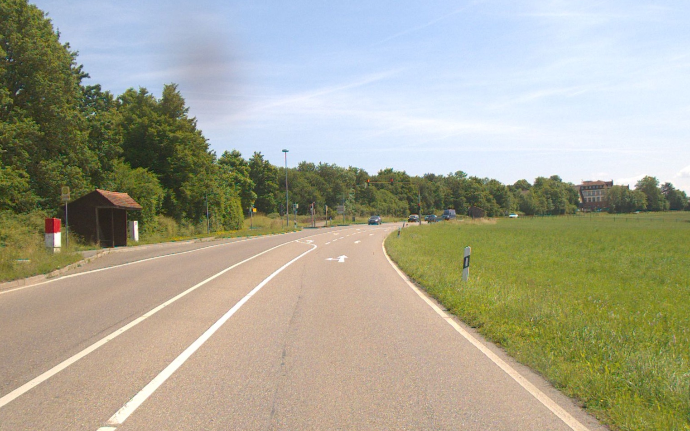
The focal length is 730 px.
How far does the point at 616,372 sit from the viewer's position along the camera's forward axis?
671 cm

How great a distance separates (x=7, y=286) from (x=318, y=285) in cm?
688

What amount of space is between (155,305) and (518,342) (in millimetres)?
6775

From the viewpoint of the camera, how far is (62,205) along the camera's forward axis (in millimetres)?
40266

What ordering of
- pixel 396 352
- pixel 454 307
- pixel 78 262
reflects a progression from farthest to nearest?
pixel 78 262
pixel 454 307
pixel 396 352

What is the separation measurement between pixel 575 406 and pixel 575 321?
3006 mm

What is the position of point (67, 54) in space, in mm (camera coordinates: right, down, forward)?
(-15294, -8477, 40225)

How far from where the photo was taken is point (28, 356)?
26.4 ft

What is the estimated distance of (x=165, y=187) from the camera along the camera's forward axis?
61.0m

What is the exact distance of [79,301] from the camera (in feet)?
44.3

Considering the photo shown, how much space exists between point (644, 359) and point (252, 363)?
3.91m

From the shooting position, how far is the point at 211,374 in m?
7.20

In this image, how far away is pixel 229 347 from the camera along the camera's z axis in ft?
28.6

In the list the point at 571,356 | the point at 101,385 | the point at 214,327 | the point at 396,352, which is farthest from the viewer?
the point at 214,327

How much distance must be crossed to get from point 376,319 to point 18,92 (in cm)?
3354

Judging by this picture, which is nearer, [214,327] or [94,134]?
[214,327]

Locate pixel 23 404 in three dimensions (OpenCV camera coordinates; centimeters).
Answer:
(-261, 147, 590)

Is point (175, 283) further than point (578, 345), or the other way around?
point (175, 283)

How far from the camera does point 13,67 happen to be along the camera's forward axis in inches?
1710

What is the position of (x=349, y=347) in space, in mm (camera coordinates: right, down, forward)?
(62, 1503, 8737)

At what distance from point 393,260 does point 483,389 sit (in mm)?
20025

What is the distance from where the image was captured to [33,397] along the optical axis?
6156 millimetres

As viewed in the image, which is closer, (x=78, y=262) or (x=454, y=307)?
(x=454, y=307)
